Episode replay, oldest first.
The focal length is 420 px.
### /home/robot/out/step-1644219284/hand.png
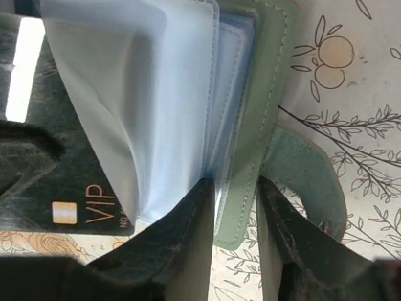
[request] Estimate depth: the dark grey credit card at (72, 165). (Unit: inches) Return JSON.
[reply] {"value_in": 6.2}
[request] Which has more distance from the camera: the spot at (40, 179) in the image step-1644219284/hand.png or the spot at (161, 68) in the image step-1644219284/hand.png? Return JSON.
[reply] {"value": "spot at (40, 179) in the image step-1644219284/hand.png"}
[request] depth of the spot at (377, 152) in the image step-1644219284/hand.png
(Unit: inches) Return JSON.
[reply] {"value_in": 5.0}
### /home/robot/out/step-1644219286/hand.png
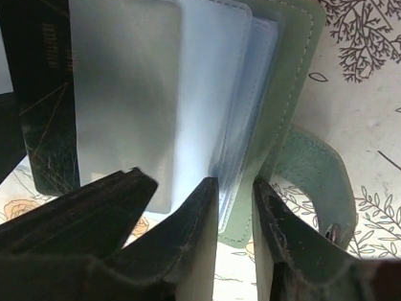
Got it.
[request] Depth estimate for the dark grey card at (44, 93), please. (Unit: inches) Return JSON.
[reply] {"value_in": 5.6}
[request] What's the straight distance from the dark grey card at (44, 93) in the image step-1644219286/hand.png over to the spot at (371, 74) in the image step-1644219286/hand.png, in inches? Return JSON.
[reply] {"value_in": 4.1}
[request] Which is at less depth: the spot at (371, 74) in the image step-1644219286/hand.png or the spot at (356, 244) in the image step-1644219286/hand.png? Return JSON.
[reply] {"value": "spot at (371, 74) in the image step-1644219286/hand.png"}
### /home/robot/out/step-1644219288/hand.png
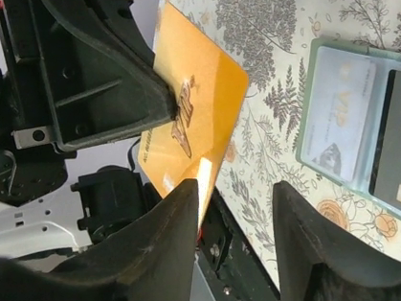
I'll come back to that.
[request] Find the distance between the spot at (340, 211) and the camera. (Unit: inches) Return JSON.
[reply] {"value_in": 12.5}
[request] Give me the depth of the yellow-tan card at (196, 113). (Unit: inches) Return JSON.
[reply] {"value_in": 6.1}
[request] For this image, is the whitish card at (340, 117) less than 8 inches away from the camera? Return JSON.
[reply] {"value": false}
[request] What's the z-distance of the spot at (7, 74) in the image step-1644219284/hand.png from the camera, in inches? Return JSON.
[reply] {"value_in": 5.5}
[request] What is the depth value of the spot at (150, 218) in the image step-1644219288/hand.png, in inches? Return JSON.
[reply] {"value_in": 4.2}
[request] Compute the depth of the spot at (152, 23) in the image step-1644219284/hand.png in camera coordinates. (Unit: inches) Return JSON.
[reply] {"value_in": 4.8}
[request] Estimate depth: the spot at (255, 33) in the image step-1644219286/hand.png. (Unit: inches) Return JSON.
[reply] {"value_in": 4.6}
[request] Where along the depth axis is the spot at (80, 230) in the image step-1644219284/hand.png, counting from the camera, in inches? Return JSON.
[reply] {"value_in": 6.9}
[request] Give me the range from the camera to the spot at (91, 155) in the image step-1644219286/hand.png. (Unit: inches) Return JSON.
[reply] {"value_in": 6.1}
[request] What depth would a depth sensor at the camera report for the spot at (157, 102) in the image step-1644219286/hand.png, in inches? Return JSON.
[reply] {"value_in": 5.3}
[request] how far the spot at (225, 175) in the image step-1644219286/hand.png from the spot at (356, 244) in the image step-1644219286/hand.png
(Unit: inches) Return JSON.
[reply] {"value_in": 2.2}
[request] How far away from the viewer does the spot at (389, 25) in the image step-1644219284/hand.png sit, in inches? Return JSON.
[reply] {"value_in": 4.1}
